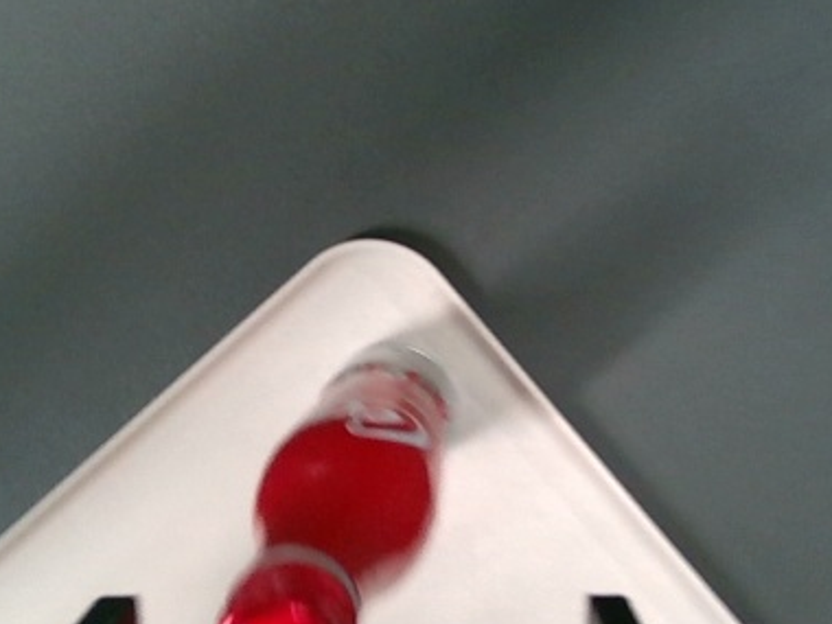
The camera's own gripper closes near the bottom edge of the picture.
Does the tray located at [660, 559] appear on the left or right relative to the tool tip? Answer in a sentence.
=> The tray located at [660, 559] is positioned to the gripper's right.
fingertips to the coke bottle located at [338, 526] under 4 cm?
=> no
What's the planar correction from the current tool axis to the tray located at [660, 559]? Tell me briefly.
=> Shift 11.2 cm to the right and 6.4 cm down.
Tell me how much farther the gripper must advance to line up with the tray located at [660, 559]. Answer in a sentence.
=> In the pointing direction, the distance still to close between the jaws and the tray located at [660, 559] is 18.2 cm.
